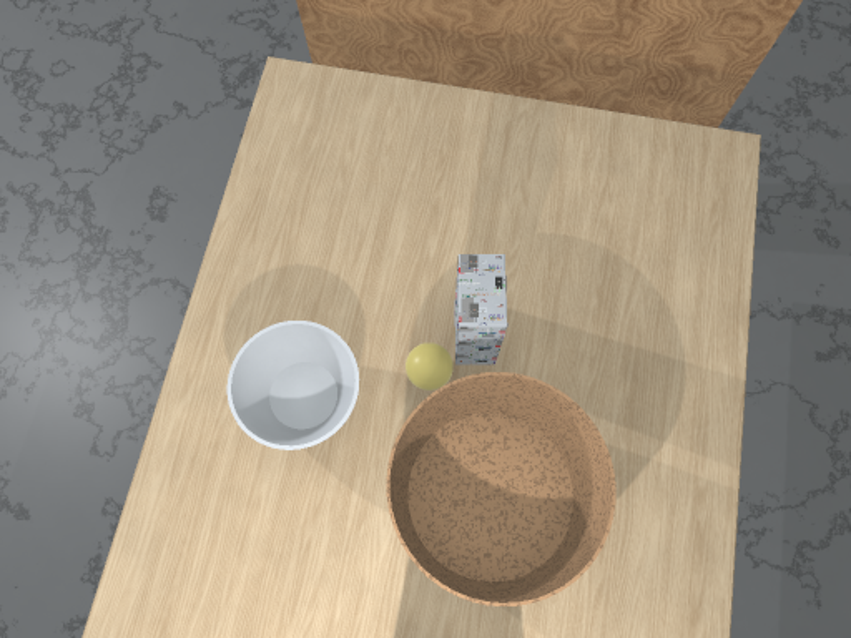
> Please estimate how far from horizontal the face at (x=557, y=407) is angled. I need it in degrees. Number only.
87
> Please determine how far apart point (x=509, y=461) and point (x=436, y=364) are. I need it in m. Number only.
0.143
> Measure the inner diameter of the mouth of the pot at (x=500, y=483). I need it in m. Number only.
0.215
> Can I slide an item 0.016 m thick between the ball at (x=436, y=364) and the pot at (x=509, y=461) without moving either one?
yep
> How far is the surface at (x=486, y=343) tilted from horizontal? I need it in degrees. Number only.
90
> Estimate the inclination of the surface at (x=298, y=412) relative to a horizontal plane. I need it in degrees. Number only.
0
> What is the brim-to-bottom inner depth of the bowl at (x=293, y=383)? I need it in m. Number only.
0.065
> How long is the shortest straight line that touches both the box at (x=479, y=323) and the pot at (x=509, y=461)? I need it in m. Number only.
0.044
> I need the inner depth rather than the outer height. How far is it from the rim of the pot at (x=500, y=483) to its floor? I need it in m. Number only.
0.139
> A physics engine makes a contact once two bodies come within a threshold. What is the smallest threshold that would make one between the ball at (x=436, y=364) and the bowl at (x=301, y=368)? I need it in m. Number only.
0.060
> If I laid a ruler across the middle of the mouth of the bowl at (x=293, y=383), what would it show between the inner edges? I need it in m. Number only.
0.140
